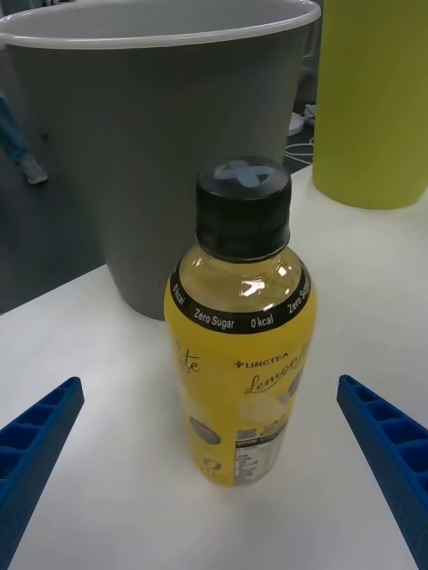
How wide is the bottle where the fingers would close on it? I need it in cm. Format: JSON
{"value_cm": 5.7}
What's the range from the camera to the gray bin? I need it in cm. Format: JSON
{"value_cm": 19.3}
